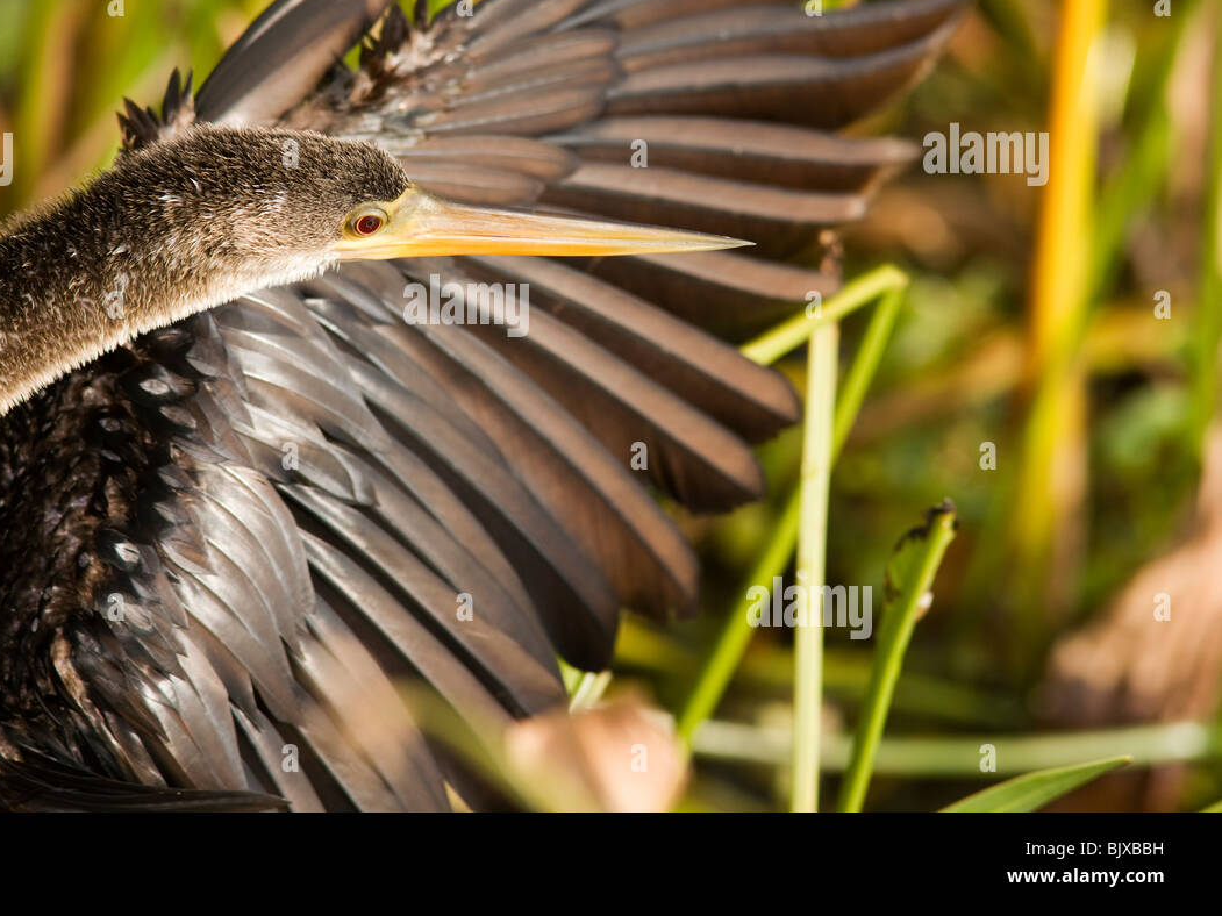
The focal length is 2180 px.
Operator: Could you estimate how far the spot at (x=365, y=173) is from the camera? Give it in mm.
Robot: Somewhere near 666 mm.
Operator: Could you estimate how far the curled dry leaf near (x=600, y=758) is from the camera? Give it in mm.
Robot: Somewhere near 449 mm.
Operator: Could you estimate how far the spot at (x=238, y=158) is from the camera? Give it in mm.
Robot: Somewhere near 662 mm.
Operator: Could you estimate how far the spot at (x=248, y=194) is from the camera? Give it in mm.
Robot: Somewhere near 659 mm.
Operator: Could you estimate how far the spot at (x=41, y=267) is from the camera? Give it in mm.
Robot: Somewhere near 665 mm.
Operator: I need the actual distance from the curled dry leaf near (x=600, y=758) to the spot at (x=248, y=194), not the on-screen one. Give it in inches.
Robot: That's roughly 10.4 in.
